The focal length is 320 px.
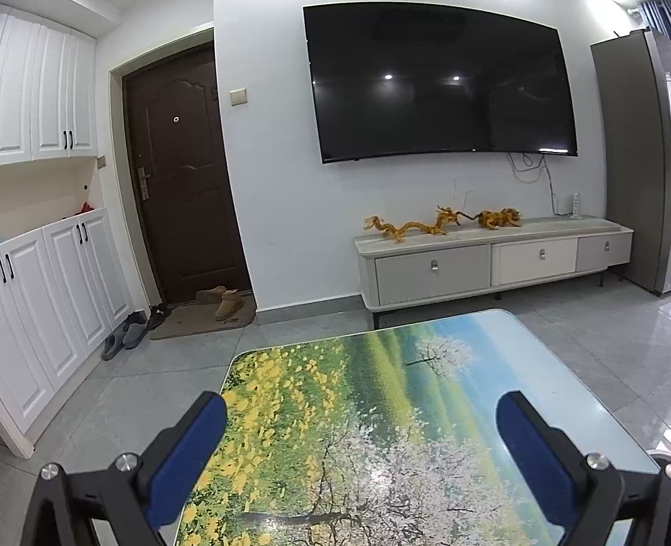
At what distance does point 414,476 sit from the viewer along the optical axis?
0.992ft

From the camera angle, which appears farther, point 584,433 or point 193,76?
point 193,76

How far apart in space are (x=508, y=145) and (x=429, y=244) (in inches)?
30.67

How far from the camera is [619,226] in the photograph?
1460 mm

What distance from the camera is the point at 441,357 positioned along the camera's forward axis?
509 millimetres

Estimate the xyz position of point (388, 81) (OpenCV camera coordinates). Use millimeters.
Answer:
(237, -943, 1359)

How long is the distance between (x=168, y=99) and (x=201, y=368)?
189.4cm

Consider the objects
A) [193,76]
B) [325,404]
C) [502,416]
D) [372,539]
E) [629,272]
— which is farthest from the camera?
[193,76]

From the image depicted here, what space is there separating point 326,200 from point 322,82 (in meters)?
0.605

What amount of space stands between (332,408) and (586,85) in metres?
2.454

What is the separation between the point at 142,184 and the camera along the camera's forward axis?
2071 millimetres

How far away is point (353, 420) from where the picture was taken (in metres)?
0.410

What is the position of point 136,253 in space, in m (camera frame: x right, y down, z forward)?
(-1.483, -0.169, 2.059)

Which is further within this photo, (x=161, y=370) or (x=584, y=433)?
(x=161, y=370)

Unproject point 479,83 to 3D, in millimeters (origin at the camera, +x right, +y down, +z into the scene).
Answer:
(731, -1026, 1366)

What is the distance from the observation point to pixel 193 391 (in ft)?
4.223

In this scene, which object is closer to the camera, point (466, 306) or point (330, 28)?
point (330, 28)

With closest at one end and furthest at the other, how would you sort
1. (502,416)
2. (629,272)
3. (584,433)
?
1. (502,416)
2. (584,433)
3. (629,272)

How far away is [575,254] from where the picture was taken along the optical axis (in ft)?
4.784

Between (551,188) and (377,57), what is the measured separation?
129.3 cm

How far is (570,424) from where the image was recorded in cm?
30.1

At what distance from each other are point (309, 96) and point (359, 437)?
5.015 ft

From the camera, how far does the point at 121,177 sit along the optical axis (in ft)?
6.211
